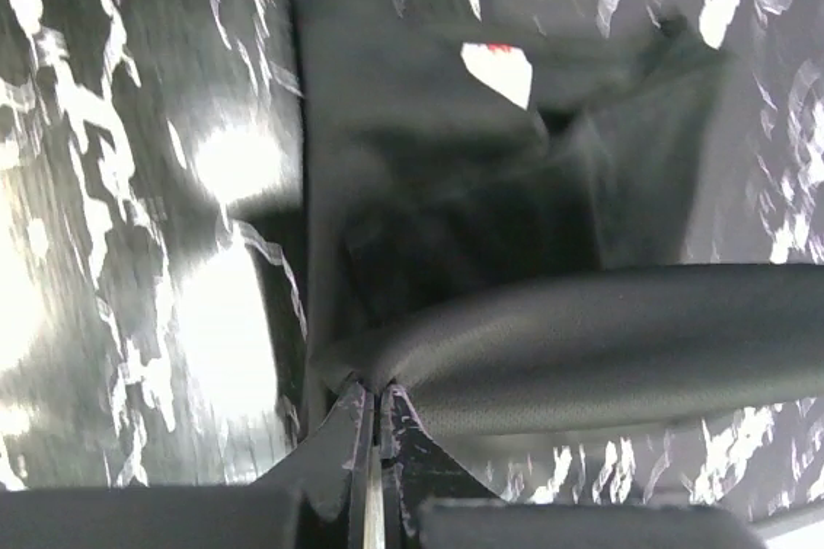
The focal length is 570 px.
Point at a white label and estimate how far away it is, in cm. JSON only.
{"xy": [502, 69], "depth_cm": 24.4}
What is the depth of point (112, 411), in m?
0.233
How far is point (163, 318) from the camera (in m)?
0.227
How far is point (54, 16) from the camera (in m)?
0.180
